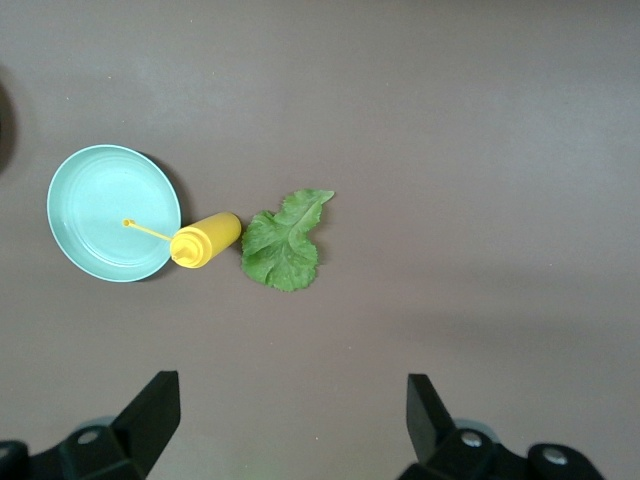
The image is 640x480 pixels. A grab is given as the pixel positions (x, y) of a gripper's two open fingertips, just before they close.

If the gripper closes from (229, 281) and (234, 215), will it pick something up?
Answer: No

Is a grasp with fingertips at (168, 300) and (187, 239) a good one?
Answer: No

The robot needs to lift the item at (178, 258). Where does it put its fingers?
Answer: [[183, 217], [213, 269]]

